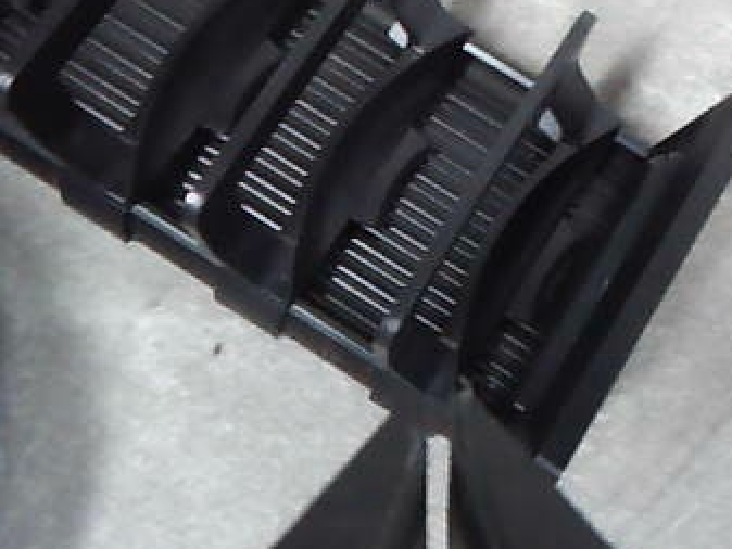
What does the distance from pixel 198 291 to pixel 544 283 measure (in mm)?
108

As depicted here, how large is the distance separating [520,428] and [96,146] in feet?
0.477

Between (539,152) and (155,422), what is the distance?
0.474ft

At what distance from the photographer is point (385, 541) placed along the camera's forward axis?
8.7 centimetres

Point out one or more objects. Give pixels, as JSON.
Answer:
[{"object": "black plate rack", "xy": [285, 109]}]

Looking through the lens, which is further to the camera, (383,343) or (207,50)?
(207,50)

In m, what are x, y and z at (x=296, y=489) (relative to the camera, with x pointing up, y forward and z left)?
(-0.064, 0.302, 0.020)

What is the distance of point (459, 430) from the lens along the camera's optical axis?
0.360 ft

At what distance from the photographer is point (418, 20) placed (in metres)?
0.299

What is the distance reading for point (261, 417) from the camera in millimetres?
306

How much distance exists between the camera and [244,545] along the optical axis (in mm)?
298

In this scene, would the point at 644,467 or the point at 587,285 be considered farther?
the point at 644,467

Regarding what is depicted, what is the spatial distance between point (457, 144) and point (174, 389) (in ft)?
0.384

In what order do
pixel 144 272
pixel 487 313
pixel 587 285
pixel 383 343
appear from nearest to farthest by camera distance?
pixel 383 343, pixel 587 285, pixel 487 313, pixel 144 272

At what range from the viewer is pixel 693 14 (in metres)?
0.336

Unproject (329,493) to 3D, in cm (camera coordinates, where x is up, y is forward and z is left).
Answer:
(-2.1, 9.7, 0.3)

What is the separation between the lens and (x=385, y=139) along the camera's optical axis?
30.7 cm

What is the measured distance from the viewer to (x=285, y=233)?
290 mm
